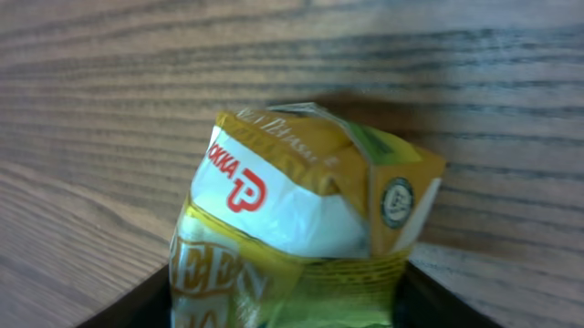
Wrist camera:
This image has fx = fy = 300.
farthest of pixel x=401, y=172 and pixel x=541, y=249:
pixel x=541, y=249
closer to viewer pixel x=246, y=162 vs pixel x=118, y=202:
pixel x=246, y=162
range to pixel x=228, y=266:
2.7 inches
